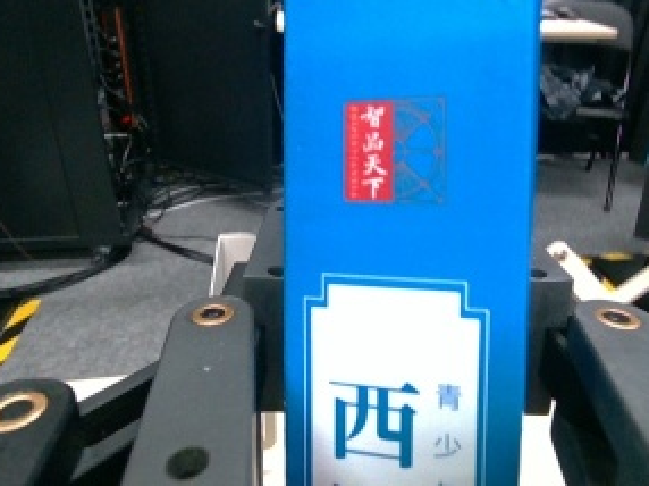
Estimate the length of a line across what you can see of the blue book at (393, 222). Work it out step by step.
Actual span: about 3.4 cm
Opposite edges: (287, 222), (529, 222)
Span in pixels = 529 - 287 = 242 px
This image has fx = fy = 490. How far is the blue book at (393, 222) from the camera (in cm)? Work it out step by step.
Depth = focal length * actual span / span in pixels = 490 * 3.4 / 242 = 6.9 cm
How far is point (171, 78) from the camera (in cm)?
179.4
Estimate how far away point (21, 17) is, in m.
1.20
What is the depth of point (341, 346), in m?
0.07
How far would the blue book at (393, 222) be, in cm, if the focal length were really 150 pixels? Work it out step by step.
Depth = focal length * actual span / span in pixels = 150 * 3.4 / 242 = 2.1 cm
